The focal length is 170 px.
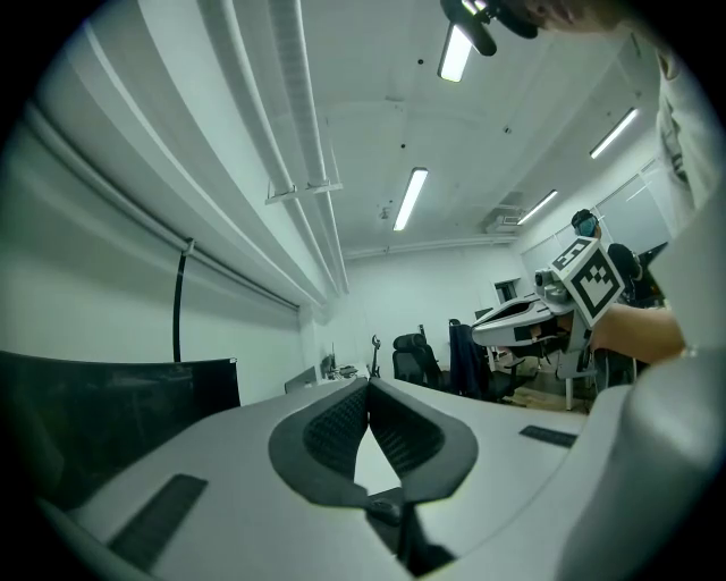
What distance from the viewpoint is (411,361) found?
1.707 metres

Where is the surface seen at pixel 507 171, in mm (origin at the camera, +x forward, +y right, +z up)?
(2212, 2576, 2216)

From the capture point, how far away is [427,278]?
3.516m

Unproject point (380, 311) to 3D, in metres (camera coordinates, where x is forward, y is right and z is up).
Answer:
(3.259, 0.270, -0.356)

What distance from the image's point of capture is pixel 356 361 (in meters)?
2.960

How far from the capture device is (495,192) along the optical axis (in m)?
2.745

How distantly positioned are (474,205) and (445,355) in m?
3.226

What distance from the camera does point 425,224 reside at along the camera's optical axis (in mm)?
3585

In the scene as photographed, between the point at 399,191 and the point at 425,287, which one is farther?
the point at 425,287

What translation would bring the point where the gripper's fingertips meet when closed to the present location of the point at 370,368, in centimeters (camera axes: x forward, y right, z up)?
(271.1, 5.9, -124.8)

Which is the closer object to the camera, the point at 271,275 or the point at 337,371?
the point at 271,275

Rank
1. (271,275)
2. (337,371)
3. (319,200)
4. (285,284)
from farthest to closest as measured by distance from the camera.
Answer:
(337,371) → (285,284) → (271,275) → (319,200)

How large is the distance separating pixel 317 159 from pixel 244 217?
556 millimetres

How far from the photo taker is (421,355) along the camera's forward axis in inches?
64.71

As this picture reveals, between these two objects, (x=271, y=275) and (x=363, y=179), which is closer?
(x=271, y=275)

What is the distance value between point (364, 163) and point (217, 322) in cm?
244.2

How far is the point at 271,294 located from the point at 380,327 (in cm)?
209.3

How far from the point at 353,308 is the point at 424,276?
5.395ft

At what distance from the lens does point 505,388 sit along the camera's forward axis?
1256mm

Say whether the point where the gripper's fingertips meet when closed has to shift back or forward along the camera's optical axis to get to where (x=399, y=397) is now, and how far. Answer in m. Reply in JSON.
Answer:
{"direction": "back", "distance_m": 0.030}

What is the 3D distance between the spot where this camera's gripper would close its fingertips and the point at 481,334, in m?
0.165

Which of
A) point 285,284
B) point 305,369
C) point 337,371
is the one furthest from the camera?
point 337,371

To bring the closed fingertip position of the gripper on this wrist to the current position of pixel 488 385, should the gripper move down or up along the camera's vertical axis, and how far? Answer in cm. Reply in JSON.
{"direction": "down", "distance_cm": 79.6}

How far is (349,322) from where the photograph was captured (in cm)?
317.1

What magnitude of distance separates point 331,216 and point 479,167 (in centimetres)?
283.0

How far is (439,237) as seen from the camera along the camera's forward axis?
3.721m

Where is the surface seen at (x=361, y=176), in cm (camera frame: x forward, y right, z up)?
(222.3, -7.5, 170.2)
